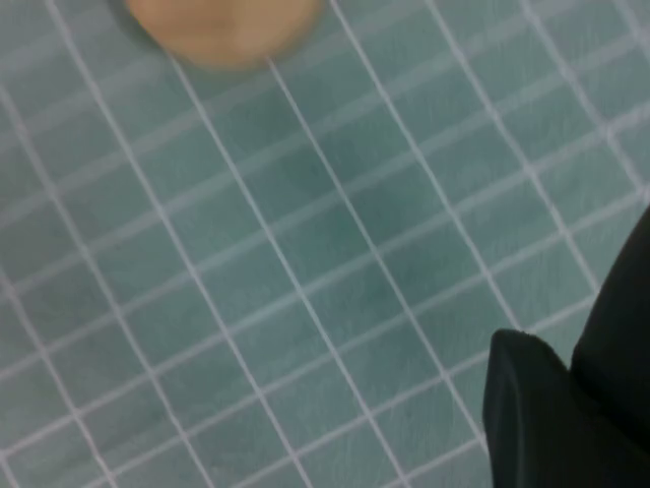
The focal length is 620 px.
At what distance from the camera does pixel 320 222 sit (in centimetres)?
36.9

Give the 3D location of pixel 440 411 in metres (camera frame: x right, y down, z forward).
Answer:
(0.064, 0.091, 0.351)

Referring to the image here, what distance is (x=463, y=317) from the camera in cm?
35.3

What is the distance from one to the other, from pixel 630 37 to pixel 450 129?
113mm

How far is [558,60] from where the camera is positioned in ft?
1.172

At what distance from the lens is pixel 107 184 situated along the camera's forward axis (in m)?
0.391

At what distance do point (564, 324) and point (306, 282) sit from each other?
0.482 feet

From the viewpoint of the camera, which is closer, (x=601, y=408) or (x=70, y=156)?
(x=601, y=408)

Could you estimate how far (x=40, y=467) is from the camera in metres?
0.376

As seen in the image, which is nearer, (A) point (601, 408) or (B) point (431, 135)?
(A) point (601, 408)

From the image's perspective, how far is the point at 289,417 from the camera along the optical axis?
14.25 inches

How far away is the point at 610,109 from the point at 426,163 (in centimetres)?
10.7

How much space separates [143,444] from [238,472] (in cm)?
6.0

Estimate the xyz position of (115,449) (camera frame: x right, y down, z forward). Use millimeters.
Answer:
(-128, 121, 376)

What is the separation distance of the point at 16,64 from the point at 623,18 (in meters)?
0.370

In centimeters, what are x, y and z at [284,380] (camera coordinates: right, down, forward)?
(-2.5, 7.7, 36.3)

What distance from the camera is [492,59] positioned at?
1.187 feet

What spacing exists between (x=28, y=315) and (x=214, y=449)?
0.465 ft

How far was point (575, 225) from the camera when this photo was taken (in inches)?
13.76

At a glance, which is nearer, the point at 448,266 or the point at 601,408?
the point at 601,408

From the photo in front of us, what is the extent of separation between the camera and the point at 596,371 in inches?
3.88
